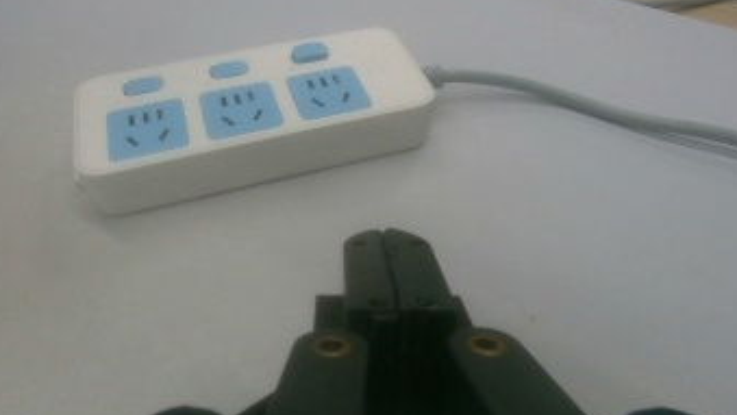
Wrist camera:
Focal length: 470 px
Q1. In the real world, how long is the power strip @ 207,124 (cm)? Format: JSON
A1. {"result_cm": 16.5}

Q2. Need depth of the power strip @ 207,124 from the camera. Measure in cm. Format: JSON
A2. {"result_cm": 21.1}

